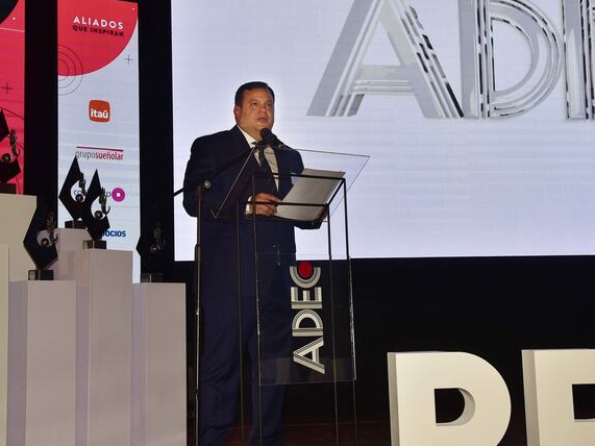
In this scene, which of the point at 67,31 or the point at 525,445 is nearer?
the point at 525,445

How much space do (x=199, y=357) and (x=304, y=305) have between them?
0.55m

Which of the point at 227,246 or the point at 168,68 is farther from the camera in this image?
the point at 168,68

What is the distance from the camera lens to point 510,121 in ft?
15.6

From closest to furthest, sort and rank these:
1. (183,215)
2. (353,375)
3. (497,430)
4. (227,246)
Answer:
(497,430) → (353,375) → (227,246) → (183,215)

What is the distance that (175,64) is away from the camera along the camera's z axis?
4.61 m

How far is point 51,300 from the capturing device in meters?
3.61

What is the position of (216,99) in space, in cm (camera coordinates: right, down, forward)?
(-46, -70, 460)

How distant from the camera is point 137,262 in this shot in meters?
4.68

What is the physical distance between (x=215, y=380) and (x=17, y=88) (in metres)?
2.23

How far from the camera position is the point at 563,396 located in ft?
7.52

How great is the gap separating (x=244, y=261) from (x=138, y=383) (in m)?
1.08

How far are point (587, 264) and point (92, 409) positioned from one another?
3.02 meters

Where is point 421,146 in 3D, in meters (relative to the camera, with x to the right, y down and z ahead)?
(0.72, -0.44, 4.68)

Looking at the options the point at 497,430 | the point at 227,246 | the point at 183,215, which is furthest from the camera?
the point at 183,215

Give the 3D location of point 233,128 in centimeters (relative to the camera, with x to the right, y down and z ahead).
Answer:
(-29, -43, 367)

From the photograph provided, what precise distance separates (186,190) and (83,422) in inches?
49.2

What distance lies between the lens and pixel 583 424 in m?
2.29

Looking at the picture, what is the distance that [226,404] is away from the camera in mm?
3379

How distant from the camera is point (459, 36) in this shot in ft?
15.6

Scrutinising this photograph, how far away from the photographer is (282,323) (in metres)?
2.73

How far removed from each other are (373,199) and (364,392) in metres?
1.18

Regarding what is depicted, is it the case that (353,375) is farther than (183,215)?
No
